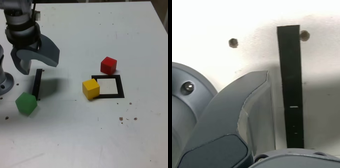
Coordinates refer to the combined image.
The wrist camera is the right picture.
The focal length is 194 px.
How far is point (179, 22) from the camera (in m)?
0.173
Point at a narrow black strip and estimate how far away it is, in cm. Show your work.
Location: (290, 79)
Edges: (282, 87), (302, 86)
Size in pixels = √((302 − 282)² + (87 − 86)²) = 20 px
True size ≈ 2.0 cm
Depth = focal length × true size ÷ size in pixels = 194 × 2.0 ÷ 20 = 19.4 cm
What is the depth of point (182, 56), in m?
0.186
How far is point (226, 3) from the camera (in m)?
0.163
